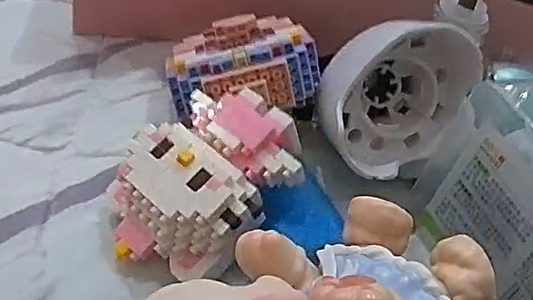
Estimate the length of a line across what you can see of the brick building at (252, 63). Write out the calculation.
Actual span ≈ 5.2 cm
Edge pixels: (164, 72), (318, 58)
Span in the image = √((318 - 164)² + (72 - 58)²) = 155 px
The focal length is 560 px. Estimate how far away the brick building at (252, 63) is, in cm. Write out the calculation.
Depth = focal length × actual span / span in the image = 560 × 5.2 / 155 = 18.8 cm
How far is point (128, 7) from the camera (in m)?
0.212
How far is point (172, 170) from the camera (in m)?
0.144
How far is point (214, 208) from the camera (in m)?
0.137
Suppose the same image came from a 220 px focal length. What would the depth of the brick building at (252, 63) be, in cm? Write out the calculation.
Depth = focal length × actual span / span in the image = 220 × 5.2 / 155 = 7.4 cm
